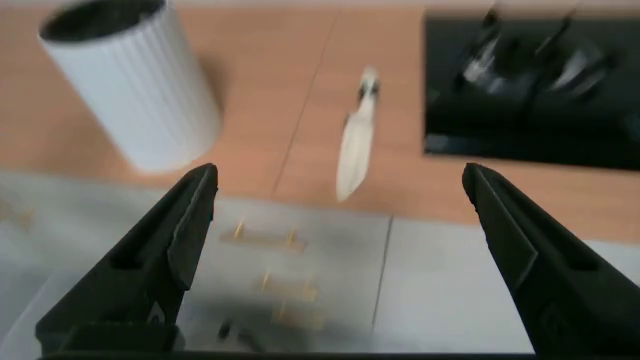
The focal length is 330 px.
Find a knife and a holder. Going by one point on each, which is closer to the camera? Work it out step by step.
Knife: at (357, 135), depth ~ 50.2 cm
Holder: at (135, 81), depth ~ 38.0 cm
Depths: 38.0 < 50.2
Closer to the camera: holder
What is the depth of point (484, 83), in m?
0.575
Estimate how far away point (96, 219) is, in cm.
72.8
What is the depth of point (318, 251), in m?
0.656
